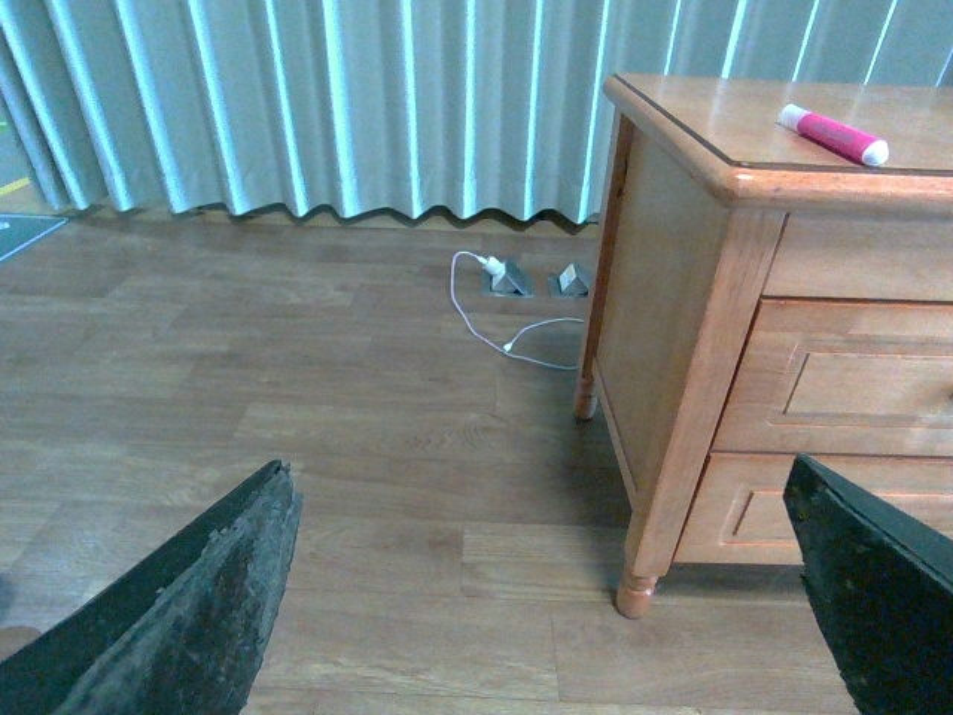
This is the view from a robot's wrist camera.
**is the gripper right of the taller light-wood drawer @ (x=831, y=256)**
No.

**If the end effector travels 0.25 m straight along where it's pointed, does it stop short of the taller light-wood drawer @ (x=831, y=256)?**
Yes.

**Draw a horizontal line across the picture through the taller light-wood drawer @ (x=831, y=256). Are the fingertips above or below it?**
Below.

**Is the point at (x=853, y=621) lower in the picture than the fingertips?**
Yes.

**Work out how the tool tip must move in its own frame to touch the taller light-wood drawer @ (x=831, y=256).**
Right: 0.241 m, down: 0.071 m, forward: 0.318 m.

